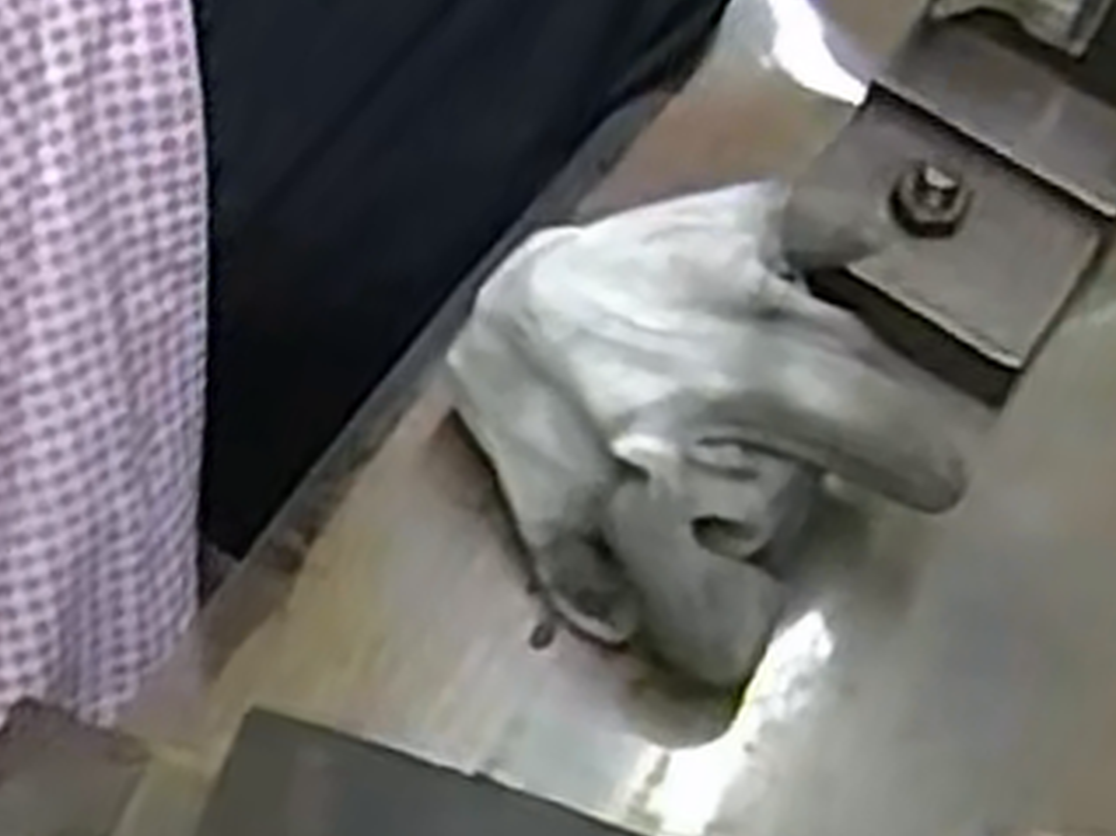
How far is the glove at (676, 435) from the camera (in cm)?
42.6
